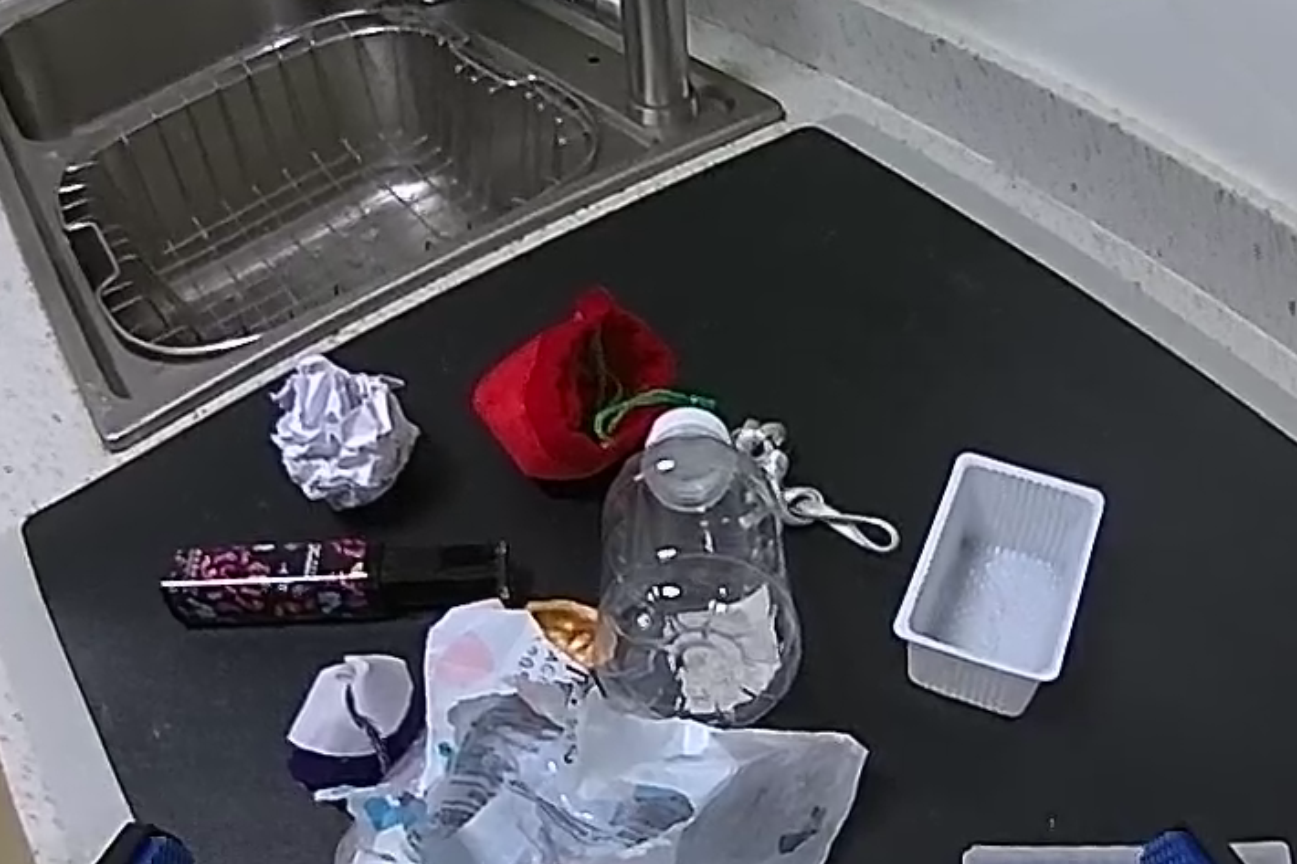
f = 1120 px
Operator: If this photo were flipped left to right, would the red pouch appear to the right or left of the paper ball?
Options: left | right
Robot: left
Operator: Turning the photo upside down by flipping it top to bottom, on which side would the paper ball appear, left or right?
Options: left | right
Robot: left
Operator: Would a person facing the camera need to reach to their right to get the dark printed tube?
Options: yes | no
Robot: yes
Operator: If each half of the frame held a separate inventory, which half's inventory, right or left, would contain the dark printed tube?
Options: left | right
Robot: left
